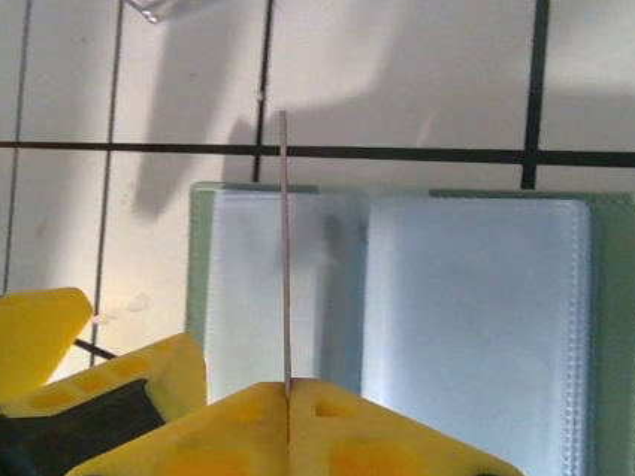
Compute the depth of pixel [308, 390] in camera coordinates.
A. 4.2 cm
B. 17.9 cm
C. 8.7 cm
C. 8.7 cm
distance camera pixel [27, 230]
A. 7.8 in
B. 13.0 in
B. 13.0 in
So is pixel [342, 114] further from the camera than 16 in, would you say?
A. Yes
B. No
B. No
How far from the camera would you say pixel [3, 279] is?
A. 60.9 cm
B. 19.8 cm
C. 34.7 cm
C. 34.7 cm
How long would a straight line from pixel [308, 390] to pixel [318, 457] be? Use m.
0.018 m
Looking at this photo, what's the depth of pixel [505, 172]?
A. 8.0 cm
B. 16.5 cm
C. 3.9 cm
B. 16.5 cm
